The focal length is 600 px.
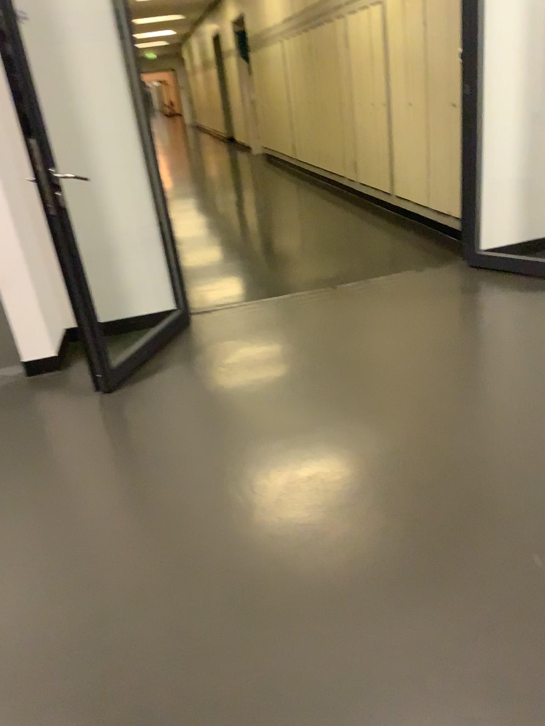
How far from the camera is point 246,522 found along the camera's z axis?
2.01 metres

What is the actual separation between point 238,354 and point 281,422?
798mm

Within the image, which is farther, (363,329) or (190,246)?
(190,246)

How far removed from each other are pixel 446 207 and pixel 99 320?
270 cm

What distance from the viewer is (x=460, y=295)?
147 inches

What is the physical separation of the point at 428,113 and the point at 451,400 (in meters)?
2.68

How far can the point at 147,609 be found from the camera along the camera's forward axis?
171cm

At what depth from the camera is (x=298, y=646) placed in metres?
1.53

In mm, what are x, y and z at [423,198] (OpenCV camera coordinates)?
(1178, -1216, 4660)

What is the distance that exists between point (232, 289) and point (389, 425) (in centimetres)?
217

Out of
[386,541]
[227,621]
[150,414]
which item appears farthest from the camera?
[150,414]

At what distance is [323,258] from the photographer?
4.37 meters

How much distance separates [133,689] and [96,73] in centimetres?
299

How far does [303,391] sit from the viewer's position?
2797 mm

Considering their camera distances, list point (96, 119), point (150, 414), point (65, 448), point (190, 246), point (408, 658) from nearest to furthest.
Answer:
1. point (408, 658)
2. point (65, 448)
3. point (150, 414)
4. point (96, 119)
5. point (190, 246)

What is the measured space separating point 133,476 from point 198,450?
28cm

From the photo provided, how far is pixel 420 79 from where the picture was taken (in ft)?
14.3

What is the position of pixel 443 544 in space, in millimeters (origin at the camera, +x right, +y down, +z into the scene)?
(514, 568, 1798)

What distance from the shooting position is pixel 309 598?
1.67 meters

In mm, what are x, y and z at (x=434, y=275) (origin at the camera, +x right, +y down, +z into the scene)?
(1100, -540, 4051)

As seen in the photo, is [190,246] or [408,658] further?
[190,246]

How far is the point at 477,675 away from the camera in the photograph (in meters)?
1.40

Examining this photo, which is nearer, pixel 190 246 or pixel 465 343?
pixel 465 343
